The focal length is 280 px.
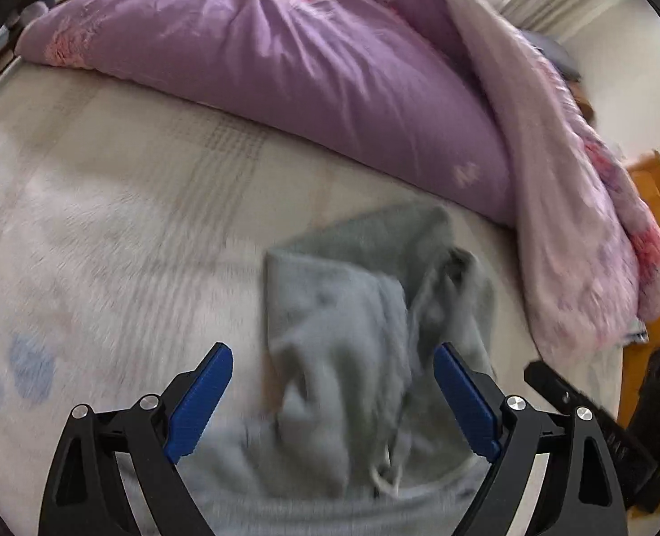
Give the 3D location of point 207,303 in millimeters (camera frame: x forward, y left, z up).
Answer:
(175, 84, -24)

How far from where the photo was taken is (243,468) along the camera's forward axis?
149 mm

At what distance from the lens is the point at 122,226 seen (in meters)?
0.158

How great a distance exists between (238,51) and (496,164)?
298 millimetres

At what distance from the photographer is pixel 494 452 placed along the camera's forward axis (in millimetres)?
55

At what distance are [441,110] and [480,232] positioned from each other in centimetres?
16.5

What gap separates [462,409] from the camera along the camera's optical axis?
8.2 cm

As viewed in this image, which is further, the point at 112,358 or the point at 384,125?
the point at 384,125

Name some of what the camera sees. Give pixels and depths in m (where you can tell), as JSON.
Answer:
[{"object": "grey hoodie", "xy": [356, 341], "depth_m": 0.171}, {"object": "white drawstring", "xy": [393, 493], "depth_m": 0.184}, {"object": "pink floral quilt", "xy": [580, 206]}, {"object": "purple duvet", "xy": [288, 72], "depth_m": 0.188}, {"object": "white fleece bed cover", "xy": [108, 233], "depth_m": 0.152}]

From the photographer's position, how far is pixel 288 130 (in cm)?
23.3

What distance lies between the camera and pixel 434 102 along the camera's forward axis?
23.2cm

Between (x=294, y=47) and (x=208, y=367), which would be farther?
(x=294, y=47)

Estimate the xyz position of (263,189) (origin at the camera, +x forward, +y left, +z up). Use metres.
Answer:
(0.213, 0.054, 0.064)

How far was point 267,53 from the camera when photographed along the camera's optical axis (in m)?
0.176

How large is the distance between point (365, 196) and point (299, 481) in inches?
9.91

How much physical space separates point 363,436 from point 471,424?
4.74 inches

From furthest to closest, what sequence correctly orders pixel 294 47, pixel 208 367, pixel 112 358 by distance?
pixel 294 47 > pixel 112 358 > pixel 208 367

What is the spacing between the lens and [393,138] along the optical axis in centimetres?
24.0
